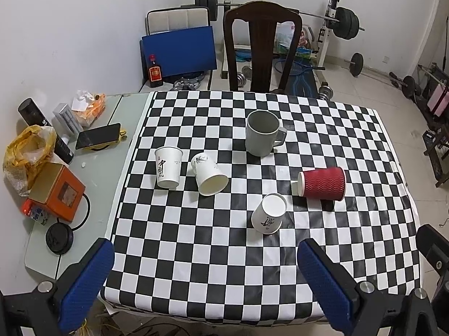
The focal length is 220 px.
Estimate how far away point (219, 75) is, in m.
1.984
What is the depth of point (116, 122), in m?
0.728
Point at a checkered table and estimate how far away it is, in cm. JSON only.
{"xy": [203, 262], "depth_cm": 47.3}
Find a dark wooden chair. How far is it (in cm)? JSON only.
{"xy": [261, 45], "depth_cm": 102.8}
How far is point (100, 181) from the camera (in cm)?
60.7
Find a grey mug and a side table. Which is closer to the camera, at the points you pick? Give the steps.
Grey mug: at (261, 134), depth ≈ 52.5 cm
Side table: at (101, 194), depth ≈ 58.3 cm
Depths: 52.5 < 58.3
Answer: grey mug
